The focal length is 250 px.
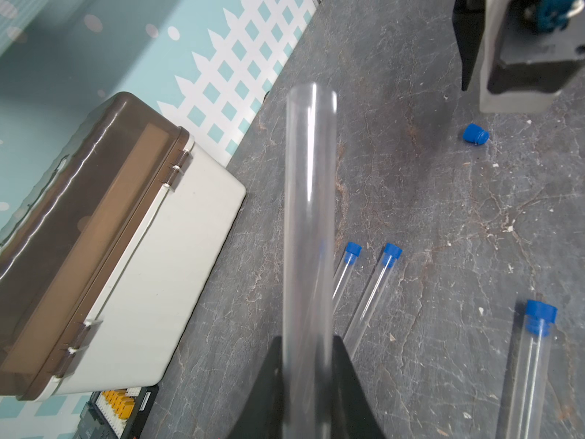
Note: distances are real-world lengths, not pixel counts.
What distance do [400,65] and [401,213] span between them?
245 mm

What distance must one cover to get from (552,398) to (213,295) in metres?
0.37

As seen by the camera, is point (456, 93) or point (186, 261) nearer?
point (456, 93)

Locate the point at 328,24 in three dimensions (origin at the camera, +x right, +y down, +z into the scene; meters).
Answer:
(0.088, -0.434, 0.568)

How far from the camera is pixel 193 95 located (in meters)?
0.52

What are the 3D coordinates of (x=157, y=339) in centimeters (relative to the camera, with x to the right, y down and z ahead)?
(-18.2, 15.3, 34.9)

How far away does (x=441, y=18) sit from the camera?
358 millimetres

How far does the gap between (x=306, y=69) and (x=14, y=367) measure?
60.3cm

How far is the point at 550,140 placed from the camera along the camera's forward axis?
21.0cm

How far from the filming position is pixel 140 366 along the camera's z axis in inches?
13.19

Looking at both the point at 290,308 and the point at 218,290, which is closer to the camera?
the point at 290,308

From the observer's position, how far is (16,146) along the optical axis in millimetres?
365

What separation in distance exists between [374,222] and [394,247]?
0.04 m

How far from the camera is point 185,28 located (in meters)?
0.48

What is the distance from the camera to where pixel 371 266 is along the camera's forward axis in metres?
0.26

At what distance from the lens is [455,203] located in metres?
0.23

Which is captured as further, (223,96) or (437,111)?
(223,96)

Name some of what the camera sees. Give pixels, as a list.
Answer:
- clear test tube (307,228)
